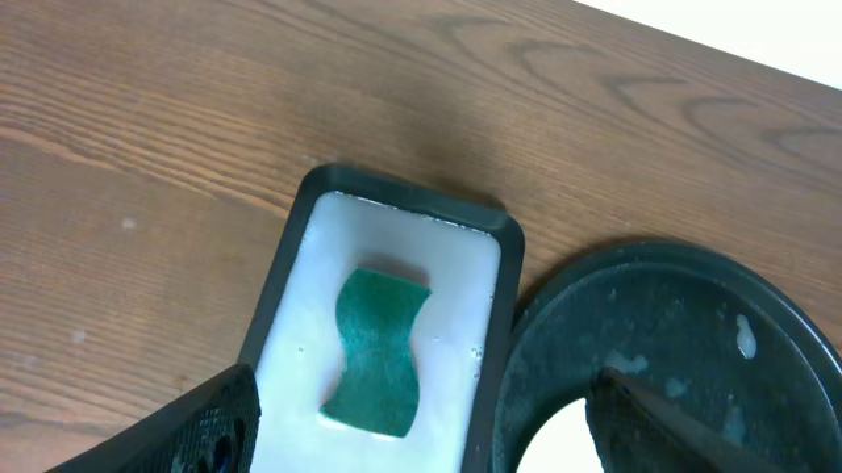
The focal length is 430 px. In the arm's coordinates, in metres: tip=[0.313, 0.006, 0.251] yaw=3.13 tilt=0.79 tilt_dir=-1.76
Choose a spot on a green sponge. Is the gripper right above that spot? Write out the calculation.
Green sponge: at (372, 405)
Where the gripper would land: (365, 381)
Gap right in the picture ≈ 0.005 m
Gap up in the picture ≈ -0.016 m
Picture right, in the arm's axes = (cos(yaw), sin(yaw)) = (cos(3.13), sin(3.13)) = (-1.000, 0.012)
Picture up, in the arm's axes = (-sin(yaw), cos(yaw)) = (-0.012, -1.000)
Move = gap right * picture right + gap up * picture up = 0.005 * (-1.000, 0.012) + (-0.016) * (-0.012, -1.000) = (-0.005, 0.016) m
Goal = tip + move = (0.313, 0.006) + (-0.005, 0.016) = (0.308, 0.022) m
Distance to move = sqrt((-0.005)^2 + 0.016^2) = 0.017 m
Lined up (within 0.02 m)? 0.017 < 0.02, so yes
